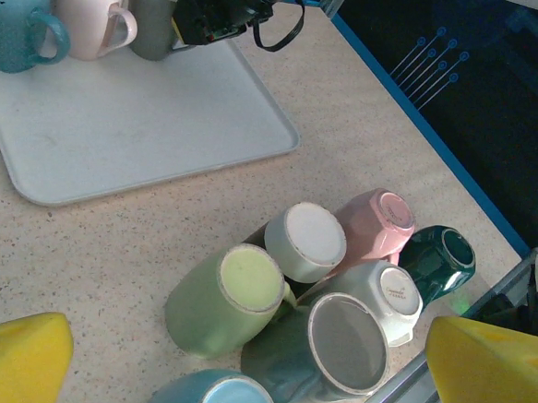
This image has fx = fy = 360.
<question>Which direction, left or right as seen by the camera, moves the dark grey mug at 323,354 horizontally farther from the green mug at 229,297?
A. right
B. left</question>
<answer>A</answer>
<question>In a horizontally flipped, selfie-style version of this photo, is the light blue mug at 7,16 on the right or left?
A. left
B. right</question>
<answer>B</answer>
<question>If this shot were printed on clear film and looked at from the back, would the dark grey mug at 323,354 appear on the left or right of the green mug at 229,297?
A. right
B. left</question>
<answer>B</answer>
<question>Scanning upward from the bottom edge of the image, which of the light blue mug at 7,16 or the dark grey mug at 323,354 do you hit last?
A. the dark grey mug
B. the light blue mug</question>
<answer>B</answer>
